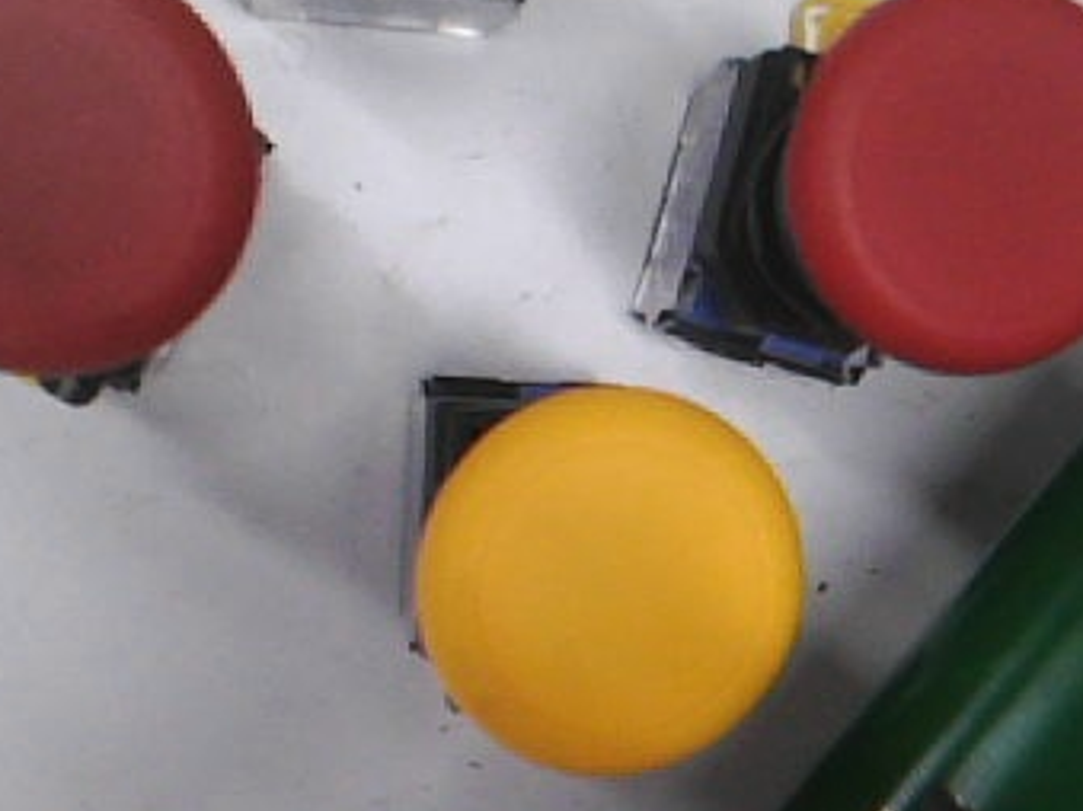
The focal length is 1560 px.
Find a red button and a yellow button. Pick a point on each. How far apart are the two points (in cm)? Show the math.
Red button: pixel (33, 132), depth: about 13.9 cm
Yellow button: pixel (614, 544), depth: about 15.1 cm
Offset in the image plane: about 6.3 cm
Depth offset = 15.1 - 13.9 = 1.2 cm
Straight-line distance = sqrt(offset in the image plane^2 + depth offset^2) = sqrt(6.3^2 + 1.2^2) = 6.4 cm
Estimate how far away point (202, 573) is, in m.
0.219
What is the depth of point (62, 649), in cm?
21.7
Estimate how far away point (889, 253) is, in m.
0.153
